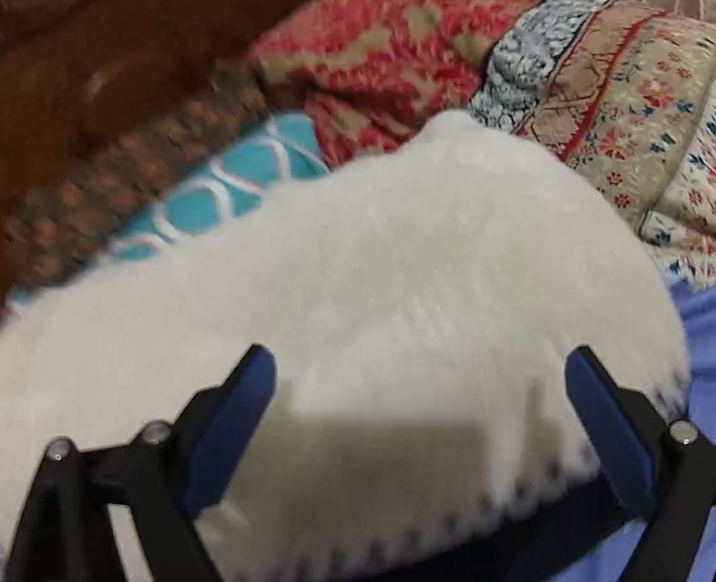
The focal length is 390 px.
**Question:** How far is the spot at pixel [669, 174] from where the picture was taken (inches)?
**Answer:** 12 inches

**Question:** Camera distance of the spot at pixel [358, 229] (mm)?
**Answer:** 169 millimetres

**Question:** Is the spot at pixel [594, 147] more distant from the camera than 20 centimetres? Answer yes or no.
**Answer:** Yes

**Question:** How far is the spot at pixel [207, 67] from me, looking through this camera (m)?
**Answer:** 0.64 metres

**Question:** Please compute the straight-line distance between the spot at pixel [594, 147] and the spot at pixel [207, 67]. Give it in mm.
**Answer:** 697 millimetres

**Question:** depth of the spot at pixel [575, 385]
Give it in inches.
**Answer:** 4 inches

